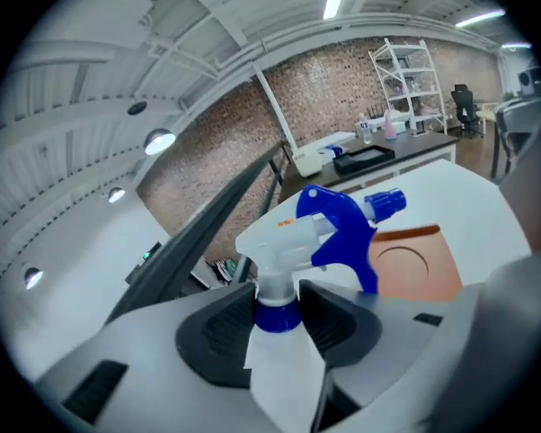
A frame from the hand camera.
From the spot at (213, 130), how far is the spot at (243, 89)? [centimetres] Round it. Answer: 138 centimetres.
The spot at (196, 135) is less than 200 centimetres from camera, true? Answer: No.
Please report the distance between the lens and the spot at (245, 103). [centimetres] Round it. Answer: 286 centimetres.
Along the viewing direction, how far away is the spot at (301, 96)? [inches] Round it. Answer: 101 inches.
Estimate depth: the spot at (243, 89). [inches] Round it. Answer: 104 inches.
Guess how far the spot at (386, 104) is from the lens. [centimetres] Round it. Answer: 216 centimetres.
